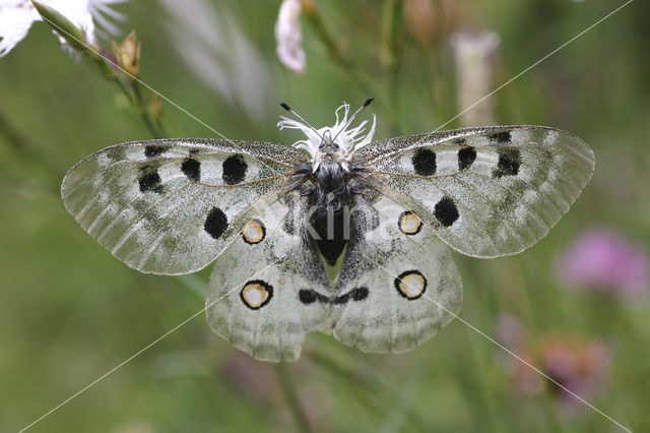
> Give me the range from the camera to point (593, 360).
~6.9 inches
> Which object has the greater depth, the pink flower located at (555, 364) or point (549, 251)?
Point (549, 251)
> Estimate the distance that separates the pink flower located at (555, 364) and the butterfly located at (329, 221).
~2.4 inches
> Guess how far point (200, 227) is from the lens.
~5.2 inches
